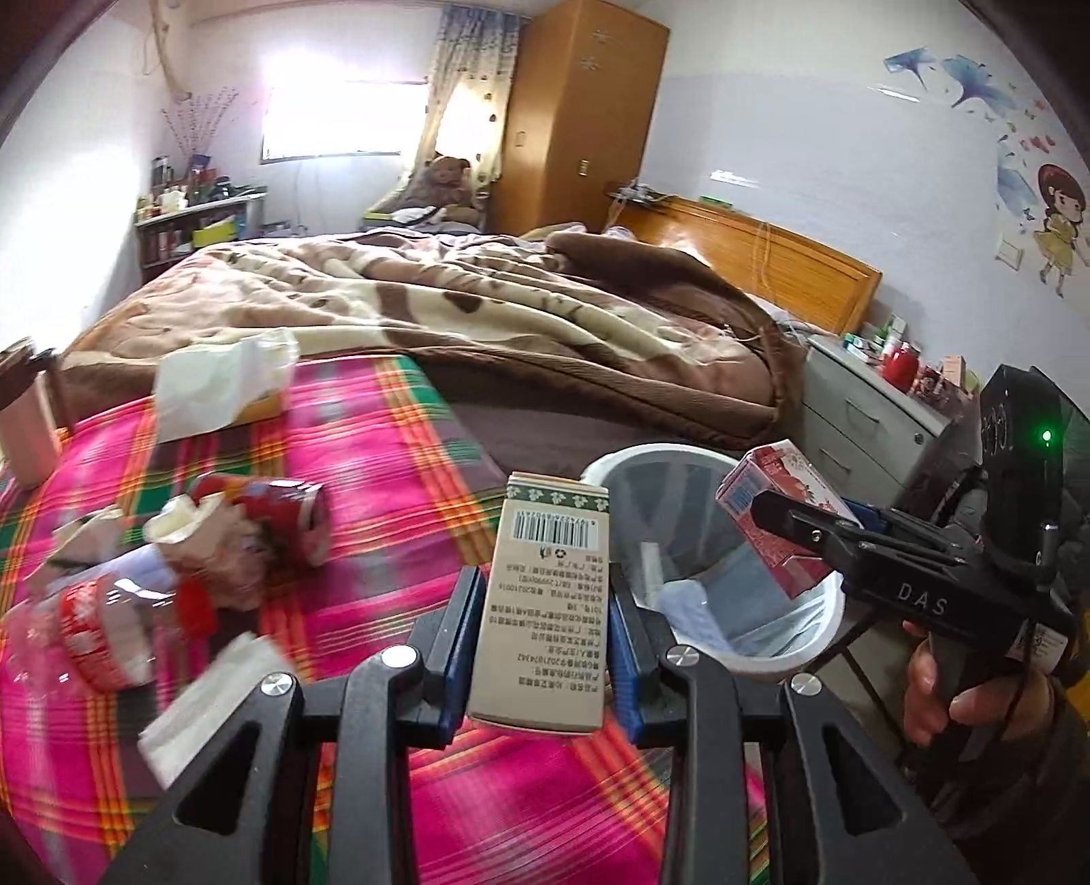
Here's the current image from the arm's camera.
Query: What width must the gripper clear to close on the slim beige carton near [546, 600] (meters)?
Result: 0.029 meters
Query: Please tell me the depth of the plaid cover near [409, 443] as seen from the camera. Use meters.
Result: 0.328 meters
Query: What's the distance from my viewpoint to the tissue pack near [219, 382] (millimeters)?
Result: 275 millimeters
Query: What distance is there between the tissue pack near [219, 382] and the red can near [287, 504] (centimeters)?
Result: 18.5 centimeters
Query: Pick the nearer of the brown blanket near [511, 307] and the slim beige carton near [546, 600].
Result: the slim beige carton
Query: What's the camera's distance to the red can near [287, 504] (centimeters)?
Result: 19.3 centimeters
